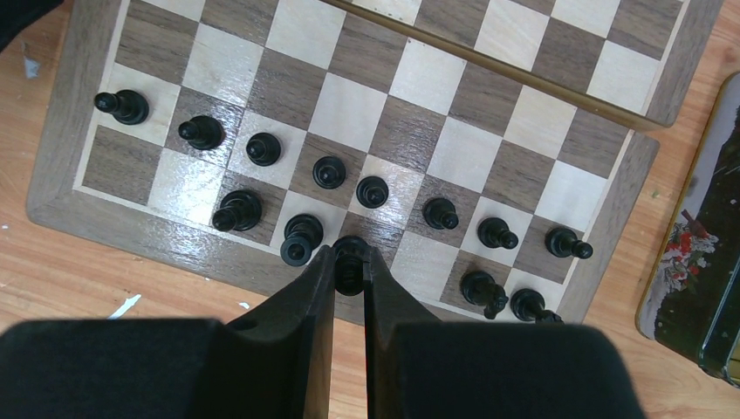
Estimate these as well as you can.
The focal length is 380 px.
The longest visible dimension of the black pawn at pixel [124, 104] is 2 centimeters.
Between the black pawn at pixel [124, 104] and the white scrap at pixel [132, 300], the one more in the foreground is the black pawn.
